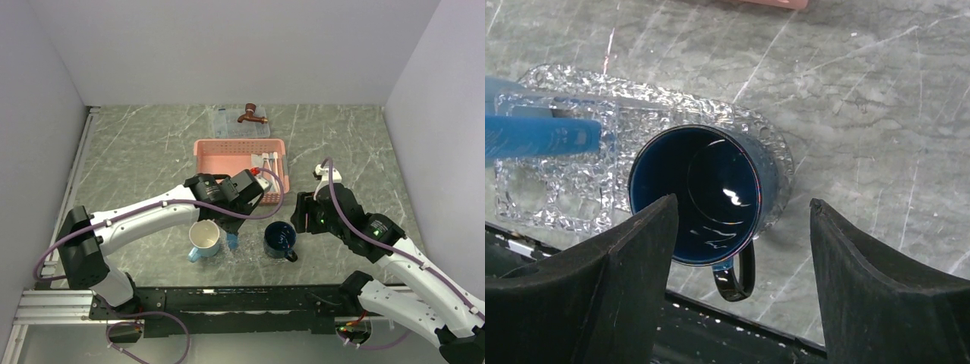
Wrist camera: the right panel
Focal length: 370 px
how much to nudge the hand left or right for the dark blue mug at (698, 189) Answer: Left: 0.042m.
How far are the pincers' tips from the tube at (523, 136)? Answer: 0.182m.
